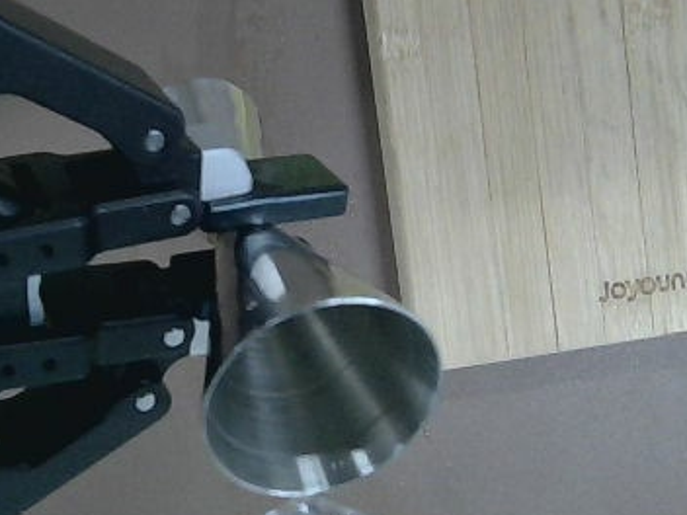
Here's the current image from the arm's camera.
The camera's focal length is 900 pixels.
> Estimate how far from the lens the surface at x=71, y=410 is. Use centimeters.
20.8 centimeters
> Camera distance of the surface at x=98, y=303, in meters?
0.197 meters
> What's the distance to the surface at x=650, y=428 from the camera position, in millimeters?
443 millimeters
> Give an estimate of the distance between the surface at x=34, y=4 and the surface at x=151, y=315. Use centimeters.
23.0 centimeters
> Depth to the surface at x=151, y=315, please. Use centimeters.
19.8 centimeters
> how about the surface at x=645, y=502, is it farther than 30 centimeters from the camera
yes
